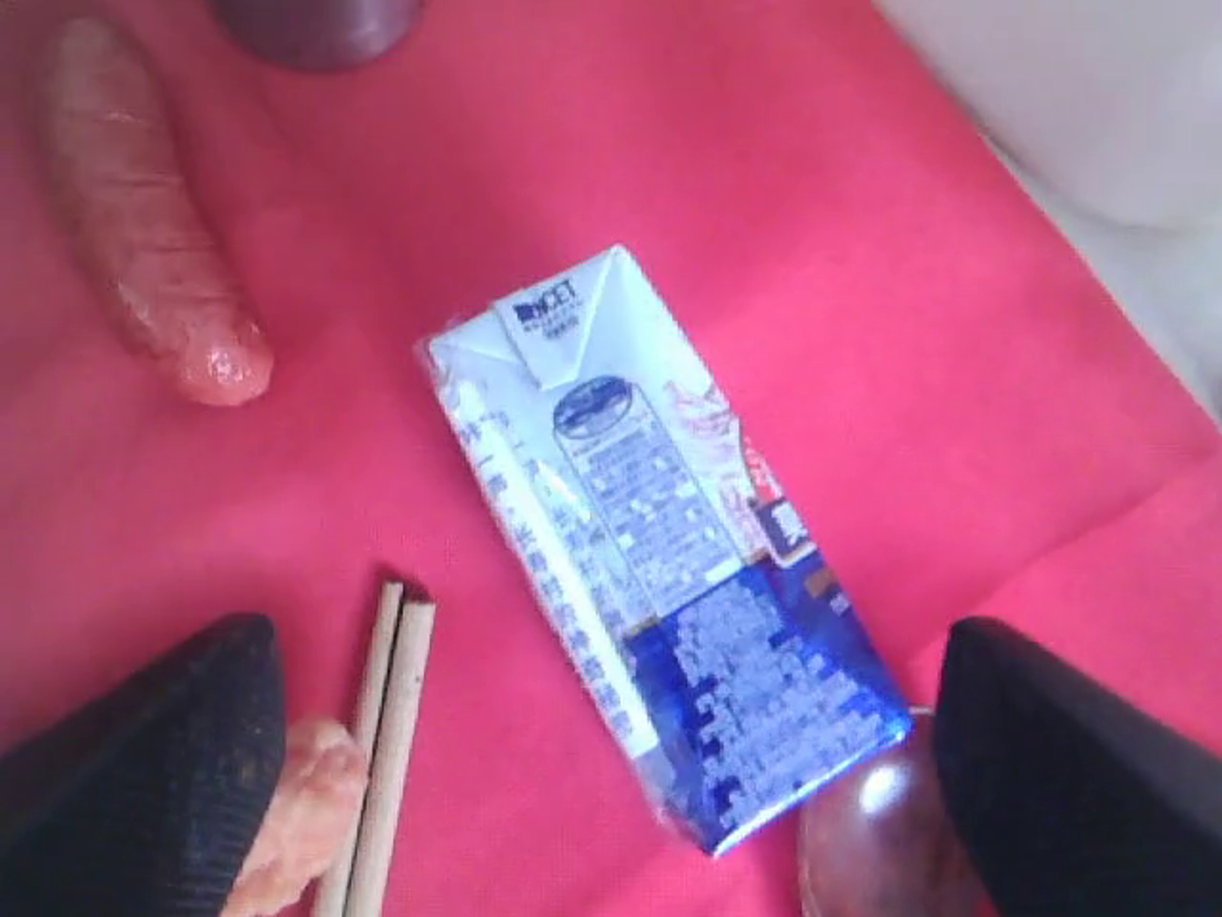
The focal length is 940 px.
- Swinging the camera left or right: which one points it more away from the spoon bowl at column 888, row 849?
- left
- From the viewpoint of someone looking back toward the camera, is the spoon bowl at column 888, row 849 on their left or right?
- left
